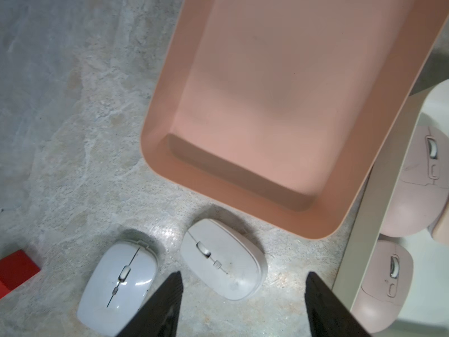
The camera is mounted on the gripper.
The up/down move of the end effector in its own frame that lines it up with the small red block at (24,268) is 85mm down.
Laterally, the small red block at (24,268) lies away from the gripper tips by 228mm left.
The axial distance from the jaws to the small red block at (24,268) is 70mm.
